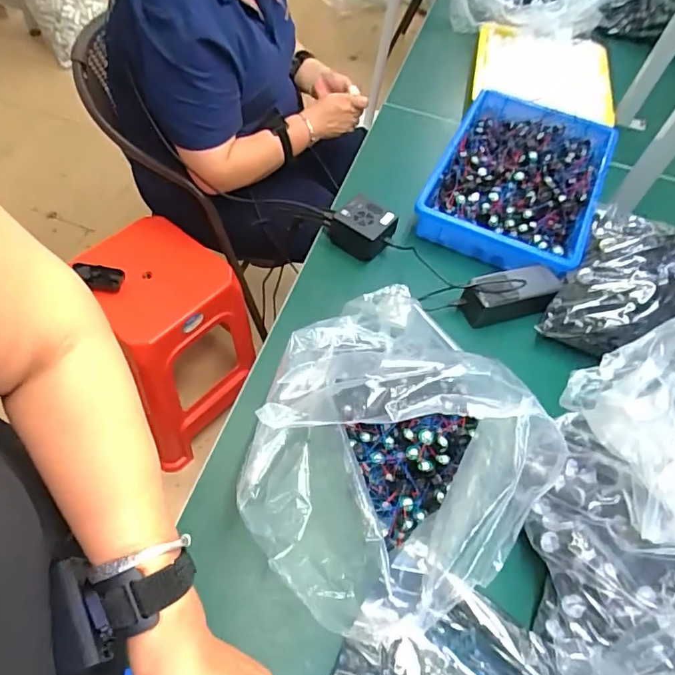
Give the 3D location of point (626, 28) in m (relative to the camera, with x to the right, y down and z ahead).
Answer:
(0.661, -0.708, 1.362)

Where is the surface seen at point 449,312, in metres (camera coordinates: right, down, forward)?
(0.158, -0.031, 0.771)

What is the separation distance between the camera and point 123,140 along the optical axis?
109.1 centimetres

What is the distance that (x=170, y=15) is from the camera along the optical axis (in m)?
0.88

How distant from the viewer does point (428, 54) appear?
1.35 metres

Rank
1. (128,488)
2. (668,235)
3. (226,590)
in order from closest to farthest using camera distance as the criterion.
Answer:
(128,488), (226,590), (668,235)

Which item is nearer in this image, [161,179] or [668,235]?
[668,235]

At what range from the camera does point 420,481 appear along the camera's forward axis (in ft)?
1.84

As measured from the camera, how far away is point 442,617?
0.49 meters

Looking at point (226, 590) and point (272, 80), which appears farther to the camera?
point (272, 80)

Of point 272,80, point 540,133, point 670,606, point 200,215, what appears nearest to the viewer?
point 670,606

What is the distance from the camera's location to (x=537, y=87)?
1299 millimetres

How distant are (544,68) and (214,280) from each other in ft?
2.85

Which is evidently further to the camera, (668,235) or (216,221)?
(216,221)

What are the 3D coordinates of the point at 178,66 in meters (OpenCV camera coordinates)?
(-0.281, -0.461, 0.918)

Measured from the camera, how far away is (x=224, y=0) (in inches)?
38.68

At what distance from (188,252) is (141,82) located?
0.33 m

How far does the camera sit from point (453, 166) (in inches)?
35.89

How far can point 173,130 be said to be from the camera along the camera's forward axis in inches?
39.04

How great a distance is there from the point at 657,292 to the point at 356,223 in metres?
0.40

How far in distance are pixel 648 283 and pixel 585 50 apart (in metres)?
0.75

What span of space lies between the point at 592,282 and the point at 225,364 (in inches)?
41.61

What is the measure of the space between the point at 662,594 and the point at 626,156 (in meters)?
0.80
